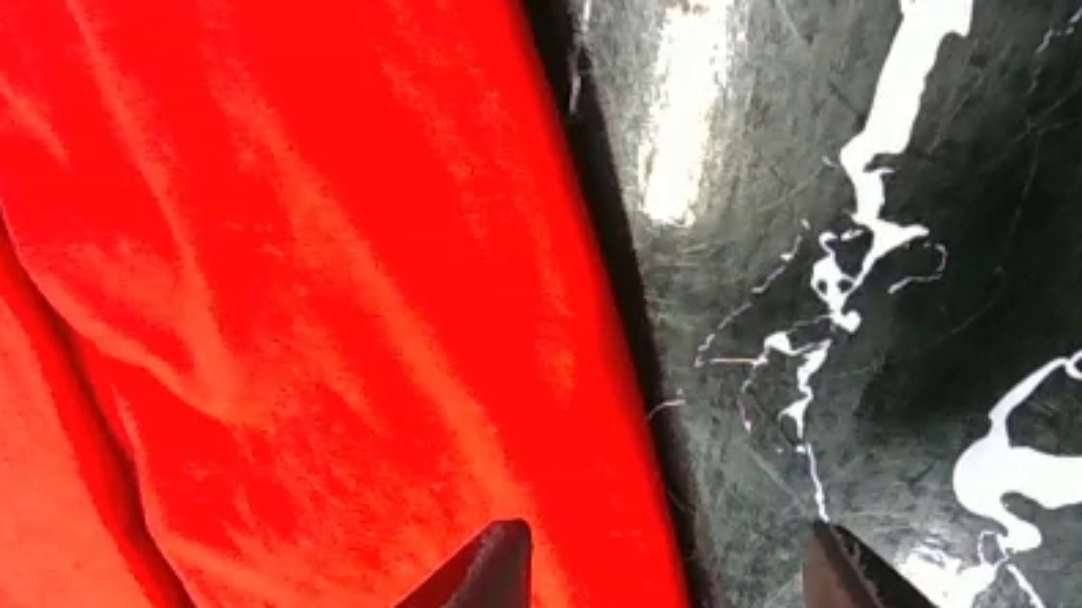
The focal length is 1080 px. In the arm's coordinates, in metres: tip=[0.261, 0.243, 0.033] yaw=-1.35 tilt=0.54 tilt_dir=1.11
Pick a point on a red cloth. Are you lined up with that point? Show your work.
Red cloth: pixel (201, 299)
Spot straight below the gripper: (730, 457)
Offset right in the image ≈ -0.095 m
Offset up in the image ≈ 0.014 m
Image right, in the arm's axes = (cos(yaw), sin(yaw)) = (cos(-1.35), sin(-1.35)) = (0.219, -0.976)
Image up, in the arm's axes = (-sin(yaw), cos(yaw)) = (0.976, 0.219)
Move = offset right * image right + offset up * image up = -0.095 * (0.219, -0.976) + 0.014 * (0.976, 0.219) = (-0.007, 0.096) m
New position = tip + move = (0.261, 0.243) + (-0.007, 0.096) = (0.254, 0.339) m
Length of the move = sqrt((-0.007)^2 + 0.096^2) = 0.096 m
Lined up (within 0.02 m)? 0.096 >= 0.02, so no
